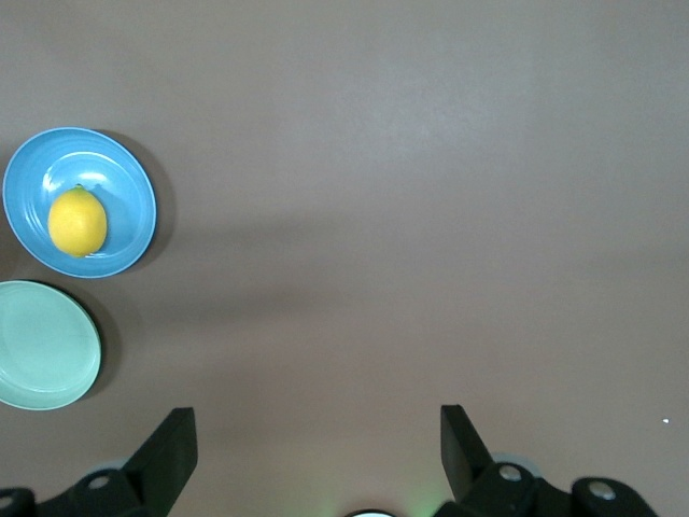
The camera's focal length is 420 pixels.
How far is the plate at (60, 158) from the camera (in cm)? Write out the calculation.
True size ≈ 19.4 cm
Edges: (79, 128), (79, 277)
Size in pixels = 277 - 128 = 149 px
Distance from the camera = focal length · true size / size in pixels = 420 · 19.4 / 149 = 54.7 cm
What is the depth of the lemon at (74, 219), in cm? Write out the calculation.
True size ≈ 7.7 cm
Edges: (62, 194), (91, 252)
Size in pixels = √((91 - 62)² + (252 - 194)²) = 65 px
Distance from the camera = focal length · true size / size in pixels = 420 · 7.7 / 65 = 49.8 cm
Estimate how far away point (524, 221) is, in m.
0.566
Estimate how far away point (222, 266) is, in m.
0.580
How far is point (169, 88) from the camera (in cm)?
52.9
